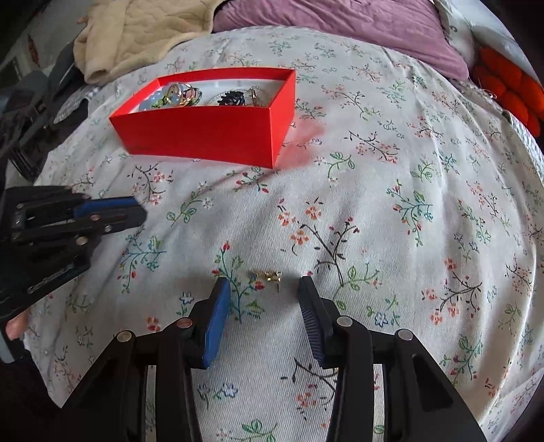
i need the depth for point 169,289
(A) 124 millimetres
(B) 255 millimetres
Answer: A
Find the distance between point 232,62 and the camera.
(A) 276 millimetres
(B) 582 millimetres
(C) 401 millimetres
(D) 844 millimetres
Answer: A
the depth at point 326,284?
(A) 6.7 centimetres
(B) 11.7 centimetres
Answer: B
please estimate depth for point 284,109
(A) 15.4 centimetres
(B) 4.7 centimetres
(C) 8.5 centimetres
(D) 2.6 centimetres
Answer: A
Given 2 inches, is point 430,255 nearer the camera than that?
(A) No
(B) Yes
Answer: A
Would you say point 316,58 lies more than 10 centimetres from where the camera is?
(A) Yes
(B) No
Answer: A
